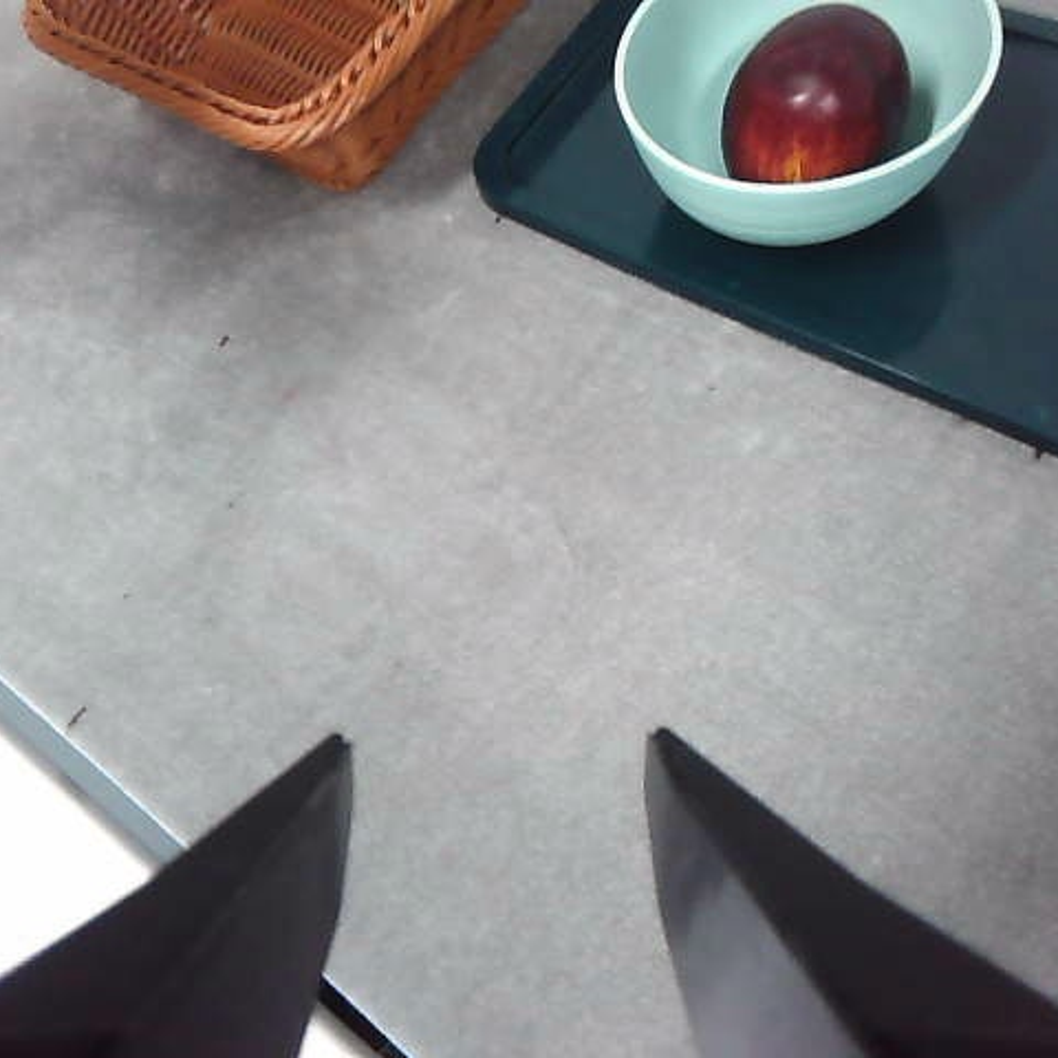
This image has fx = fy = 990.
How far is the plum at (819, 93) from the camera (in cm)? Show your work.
Physical size ≈ 5.5 cm
Opposite edges: (730, 93), (907, 93)
Size in pixels = 907 - 730 = 177 px
Depth = focal length · physical size / size in pixels = 990 · 5.5 / 177 = 30.8 cm
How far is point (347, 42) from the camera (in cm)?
45.2
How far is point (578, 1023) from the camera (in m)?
0.274
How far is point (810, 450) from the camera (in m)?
0.327
